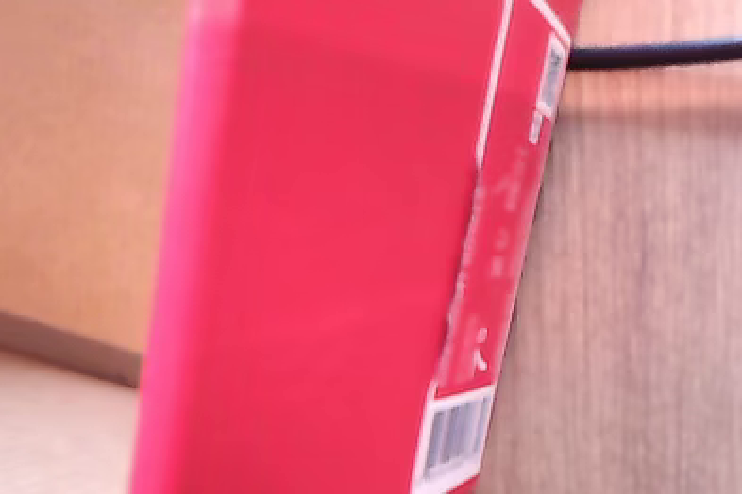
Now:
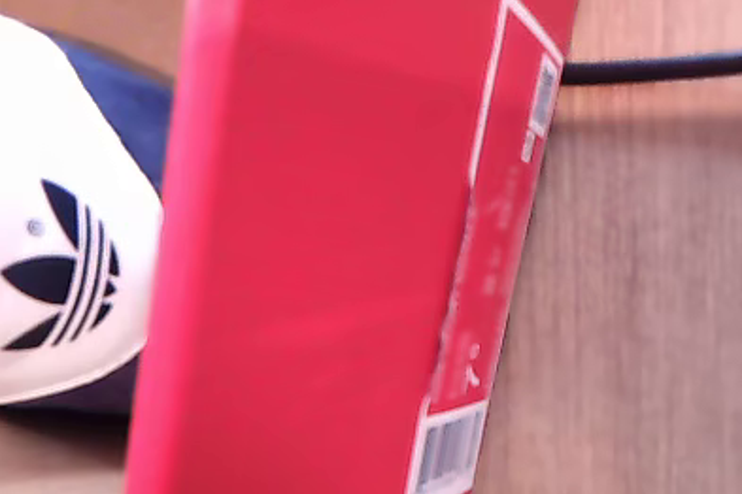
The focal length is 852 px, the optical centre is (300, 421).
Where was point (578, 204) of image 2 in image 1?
[586, 195]
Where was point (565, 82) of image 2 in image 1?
[573, 65]
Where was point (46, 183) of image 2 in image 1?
moved
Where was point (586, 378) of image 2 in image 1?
[594, 371]
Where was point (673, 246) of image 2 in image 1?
[682, 237]
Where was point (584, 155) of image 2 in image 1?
[592, 145]
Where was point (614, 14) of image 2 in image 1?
[622, 1]
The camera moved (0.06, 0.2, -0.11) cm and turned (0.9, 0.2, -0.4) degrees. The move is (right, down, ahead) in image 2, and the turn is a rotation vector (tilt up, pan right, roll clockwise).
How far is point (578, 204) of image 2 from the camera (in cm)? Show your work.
Match in image 1: (586, 195)
Lens distortion: small
Without the rotation = (586, 195) rotated by (-0.9, -0.2, 0.4) degrees = (583, 211)
Shift in y = 211 - 204 = 7 px, too small to triangulate
Depth ~ 17.5 cm
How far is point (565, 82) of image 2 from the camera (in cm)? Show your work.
Match in image 1: (573, 65)
Lens distortion: small
Without the rotation = (573, 65) rotated by (-0.9, -0.2, 0.4) degrees = (570, 83)
Shift in x = 570 - 565 = 5 px, too small to triangulate
Depth ~ 17.2 cm
